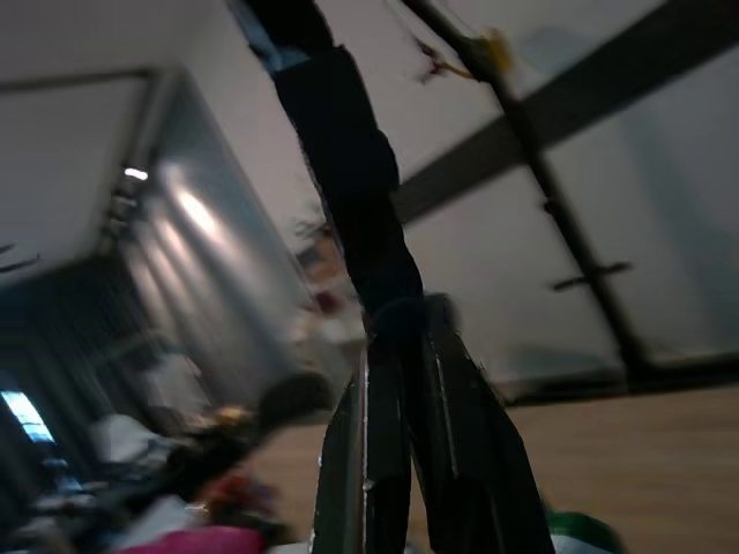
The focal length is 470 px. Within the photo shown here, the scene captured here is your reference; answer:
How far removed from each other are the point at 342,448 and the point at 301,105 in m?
0.078

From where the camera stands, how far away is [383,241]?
0.113 m

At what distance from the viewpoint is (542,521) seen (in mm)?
64

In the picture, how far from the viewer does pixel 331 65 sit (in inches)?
4.39

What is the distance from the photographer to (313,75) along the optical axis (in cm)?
11.0

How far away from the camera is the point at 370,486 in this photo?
6.6cm

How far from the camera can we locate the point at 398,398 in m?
0.079

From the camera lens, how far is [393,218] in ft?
0.380

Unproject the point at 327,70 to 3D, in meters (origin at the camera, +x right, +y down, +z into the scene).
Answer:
(-0.010, -0.048, 0.111)

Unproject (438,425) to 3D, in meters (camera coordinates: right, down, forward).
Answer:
(0.011, 0.024, 0.073)

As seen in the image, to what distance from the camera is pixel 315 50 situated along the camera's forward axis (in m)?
0.112

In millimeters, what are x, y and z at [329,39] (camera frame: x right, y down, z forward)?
(-10, -56, 114)

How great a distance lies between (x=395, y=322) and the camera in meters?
0.099
